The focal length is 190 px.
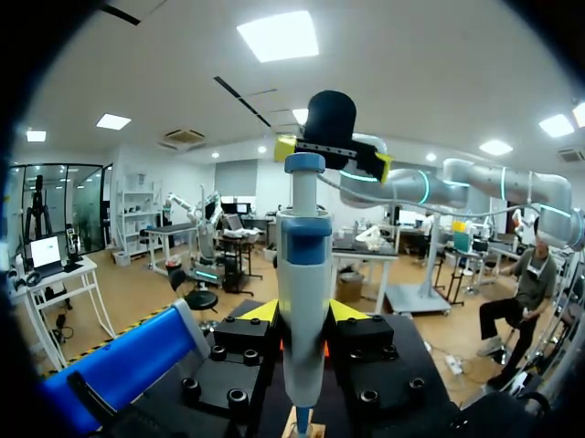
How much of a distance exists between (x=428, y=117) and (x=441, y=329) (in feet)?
9.448

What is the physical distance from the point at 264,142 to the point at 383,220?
368.8cm

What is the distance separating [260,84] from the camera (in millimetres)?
1817

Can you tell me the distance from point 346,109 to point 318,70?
2.034 meters

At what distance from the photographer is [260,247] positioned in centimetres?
496.0

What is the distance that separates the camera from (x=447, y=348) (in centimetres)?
113.5

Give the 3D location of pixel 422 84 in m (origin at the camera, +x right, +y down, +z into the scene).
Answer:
(1.367, -1.637, 1.411)

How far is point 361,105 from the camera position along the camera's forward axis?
2.252m

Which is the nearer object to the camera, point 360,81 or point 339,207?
point 360,81

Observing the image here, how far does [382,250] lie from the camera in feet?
5.819

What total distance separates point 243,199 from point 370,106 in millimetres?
4495

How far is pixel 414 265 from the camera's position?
3.694 metres

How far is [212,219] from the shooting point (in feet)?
9.549

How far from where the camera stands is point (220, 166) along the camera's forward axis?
5736mm

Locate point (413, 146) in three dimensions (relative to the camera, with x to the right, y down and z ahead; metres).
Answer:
(2.353, -1.736, 3.345)

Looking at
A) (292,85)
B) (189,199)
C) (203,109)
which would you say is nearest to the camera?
(292,85)

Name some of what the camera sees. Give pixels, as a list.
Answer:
- blue-and-white pipette [302,275]

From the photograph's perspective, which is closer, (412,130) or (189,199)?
(412,130)
